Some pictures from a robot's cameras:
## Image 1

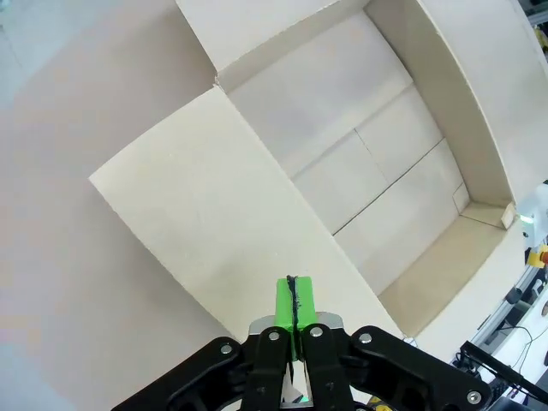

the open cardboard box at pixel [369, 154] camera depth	39 cm
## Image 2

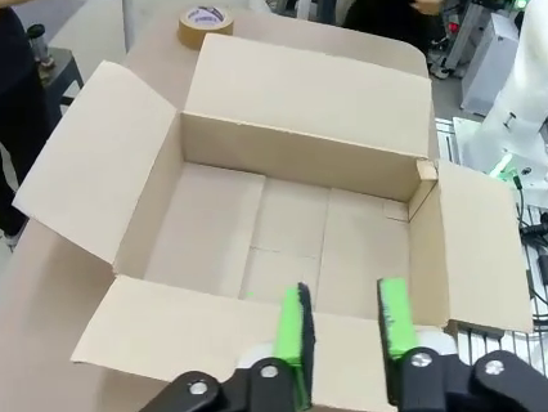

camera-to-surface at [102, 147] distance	50 cm
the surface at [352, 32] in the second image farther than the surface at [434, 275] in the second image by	43 cm
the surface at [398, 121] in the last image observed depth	63 cm
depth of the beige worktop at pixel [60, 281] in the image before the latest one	33 cm
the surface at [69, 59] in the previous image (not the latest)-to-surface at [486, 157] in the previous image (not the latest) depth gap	6 cm
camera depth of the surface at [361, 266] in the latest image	61 cm
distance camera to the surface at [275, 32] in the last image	93 cm
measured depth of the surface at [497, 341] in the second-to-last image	72 cm
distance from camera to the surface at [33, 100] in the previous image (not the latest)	28 cm
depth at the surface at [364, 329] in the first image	10 cm
